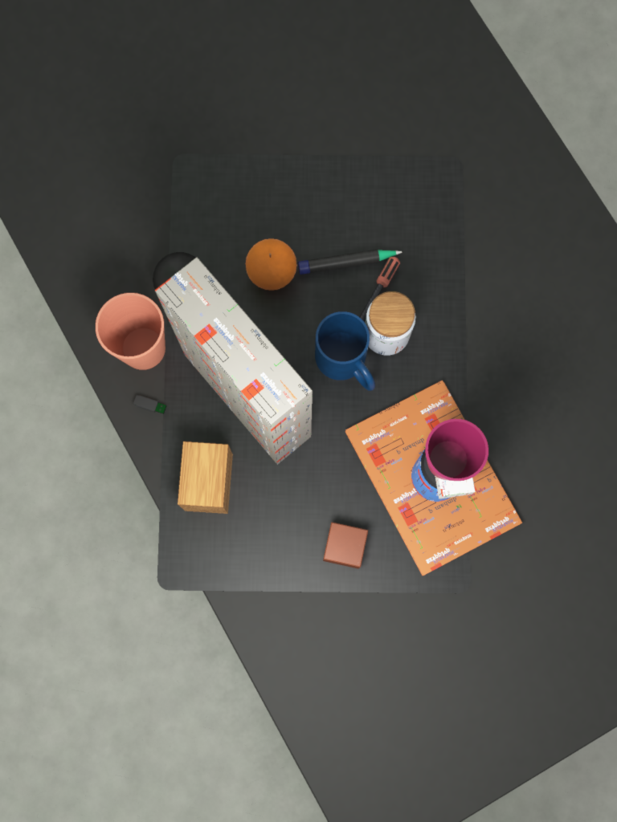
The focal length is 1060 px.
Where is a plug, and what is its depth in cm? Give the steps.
Position in the image: (149, 404)
Endpoints: (135, 399), (165, 409)
Apparent size = √((165 − 135)² + (409 − 399)²) = 32 px
Real size ≈ 4.2 cm
Depth = focal length × real size ÷ apparent size = 1060 × 4.2 ÷ 32 = 139.1 cm
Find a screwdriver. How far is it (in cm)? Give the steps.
Position in the image: (382, 281)
Endpoints: (361, 318), (396, 258)
Apparent size = √((396 − 361)² + (318 − 258)²) = 69 px
Real size ≈ 9.7 cm
Depth = focal length × real size ÷ apparent size = 1060 × 9.7 ÷ 69 = 149.0 cm
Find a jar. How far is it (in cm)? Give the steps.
Position in the image: (390, 323)
Endpoints: (366, 317), (412, 329)
Apparent size = √((412 − 366)² + (329 − 317)²) = 48 px
Real size ≈ 6.0 cm
Depth = focal length × real size ÷ apparent size = 1060 × 6.0 ÷ 48 = 132.5 cm
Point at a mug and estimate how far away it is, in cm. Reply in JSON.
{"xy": [342, 346], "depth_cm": 144.1}
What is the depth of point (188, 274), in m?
1.156
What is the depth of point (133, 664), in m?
2.254
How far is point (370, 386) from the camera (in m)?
1.370
